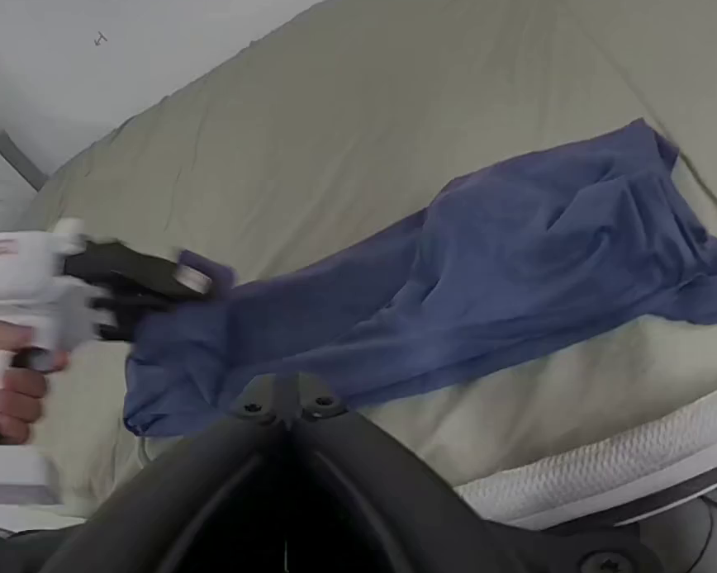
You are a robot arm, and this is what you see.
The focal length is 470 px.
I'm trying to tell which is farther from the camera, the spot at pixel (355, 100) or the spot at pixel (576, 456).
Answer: It would be the spot at pixel (355, 100).
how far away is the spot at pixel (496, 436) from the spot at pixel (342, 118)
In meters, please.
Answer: Estimated: 0.447m.
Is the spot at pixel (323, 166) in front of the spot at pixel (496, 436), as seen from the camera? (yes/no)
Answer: no
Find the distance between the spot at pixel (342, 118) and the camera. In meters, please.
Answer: The spot at pixel (342, 118) sits about 0.581m away.
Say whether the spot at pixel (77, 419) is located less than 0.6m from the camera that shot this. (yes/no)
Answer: yes
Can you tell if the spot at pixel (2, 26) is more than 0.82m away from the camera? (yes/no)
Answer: yes
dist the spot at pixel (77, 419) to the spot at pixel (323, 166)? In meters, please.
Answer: roughly 0.413m
